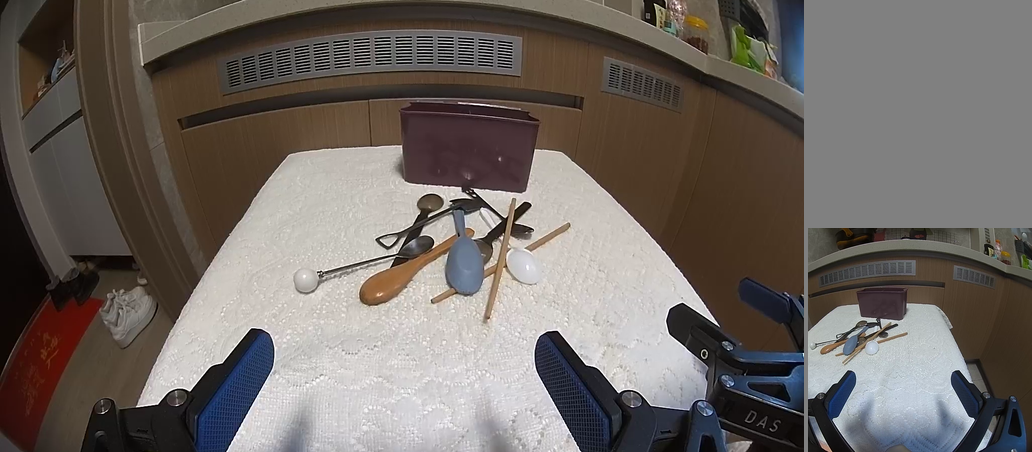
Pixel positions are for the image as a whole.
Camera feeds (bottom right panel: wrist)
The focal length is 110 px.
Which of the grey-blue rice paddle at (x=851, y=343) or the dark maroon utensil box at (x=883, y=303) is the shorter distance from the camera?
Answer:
grey-blue rice paddle
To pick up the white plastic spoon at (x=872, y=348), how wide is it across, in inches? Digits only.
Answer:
1.5
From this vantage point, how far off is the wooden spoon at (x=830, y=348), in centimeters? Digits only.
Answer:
25.9
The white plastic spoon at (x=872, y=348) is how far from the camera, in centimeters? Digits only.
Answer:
26.7
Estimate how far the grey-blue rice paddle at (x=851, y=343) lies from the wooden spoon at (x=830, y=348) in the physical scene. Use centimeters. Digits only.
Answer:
6.5
